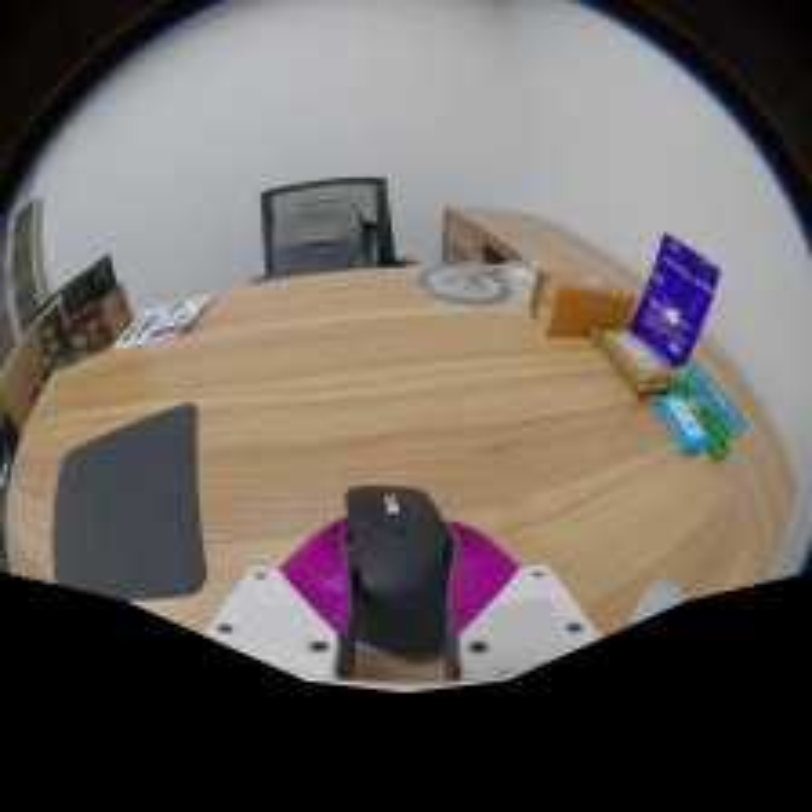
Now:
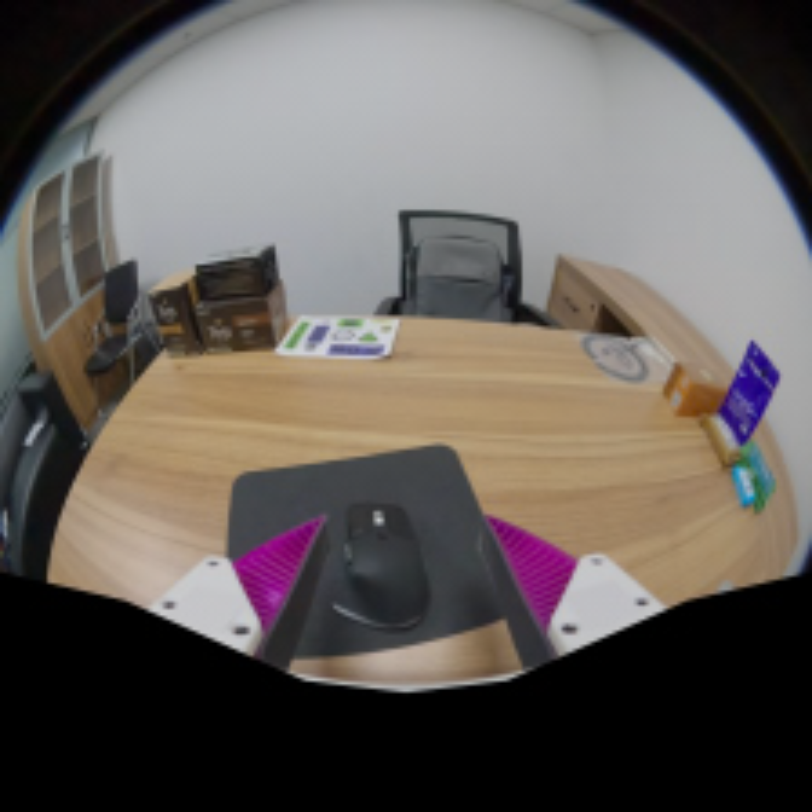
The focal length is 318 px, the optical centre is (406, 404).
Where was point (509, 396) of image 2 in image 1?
[284, 342]
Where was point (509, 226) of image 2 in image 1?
[376, 183]
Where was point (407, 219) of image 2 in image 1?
[269, 198]
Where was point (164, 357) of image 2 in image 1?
[55, 373]
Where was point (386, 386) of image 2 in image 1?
[172, 356]
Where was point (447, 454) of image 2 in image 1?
[189, 413]
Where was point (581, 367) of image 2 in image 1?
[403, 299]
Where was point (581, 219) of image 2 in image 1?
[478, 172]
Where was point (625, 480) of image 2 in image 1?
[420, 422]
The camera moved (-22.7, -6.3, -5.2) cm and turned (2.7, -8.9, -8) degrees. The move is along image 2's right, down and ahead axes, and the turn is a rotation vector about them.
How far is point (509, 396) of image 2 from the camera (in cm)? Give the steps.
Match in image 1: (284, 342)
Lens distortion: too large to triangulate
Estimated depth ≈ 43.6 cm
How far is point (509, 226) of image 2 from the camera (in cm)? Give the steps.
Match in image 1: (376, 183)
Lens distortion: too large to triangulate
Estimated depth ≈ 95.4 cm
